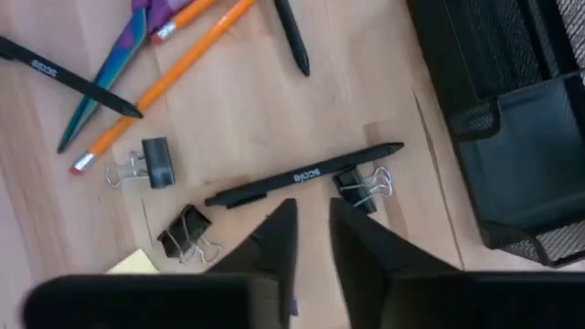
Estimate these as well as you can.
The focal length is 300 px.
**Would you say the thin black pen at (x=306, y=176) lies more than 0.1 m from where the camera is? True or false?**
True

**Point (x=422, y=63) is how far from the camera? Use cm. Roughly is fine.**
22 cm

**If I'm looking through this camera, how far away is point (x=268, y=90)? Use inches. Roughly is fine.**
8 in

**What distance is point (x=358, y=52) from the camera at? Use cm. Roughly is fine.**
22 cm

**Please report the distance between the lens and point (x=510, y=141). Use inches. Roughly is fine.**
8 in

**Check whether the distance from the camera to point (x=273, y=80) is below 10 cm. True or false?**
False

